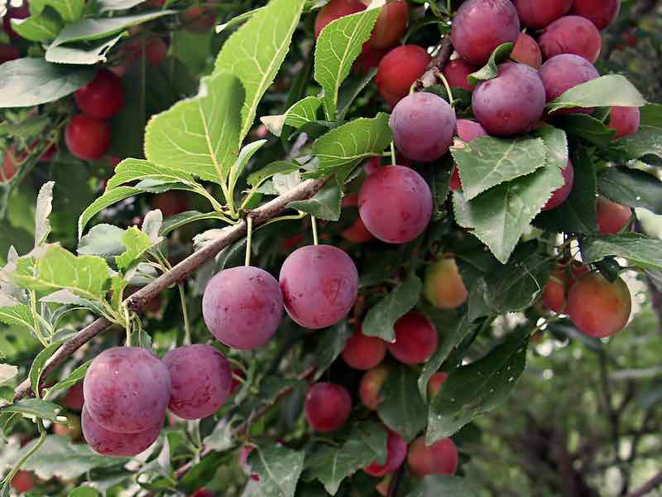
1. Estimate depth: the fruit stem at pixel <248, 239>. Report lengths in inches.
That's 14.2 inches.
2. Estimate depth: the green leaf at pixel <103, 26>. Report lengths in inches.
That's 18.5 inches.
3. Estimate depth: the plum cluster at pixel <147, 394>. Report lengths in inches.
That's 13.1 inches.
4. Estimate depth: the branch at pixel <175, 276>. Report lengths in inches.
That's 14.2 inches.
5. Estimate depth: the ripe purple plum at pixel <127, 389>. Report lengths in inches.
That's 13.0 inches.
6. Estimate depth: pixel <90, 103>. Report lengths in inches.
That's 21.0 inches.
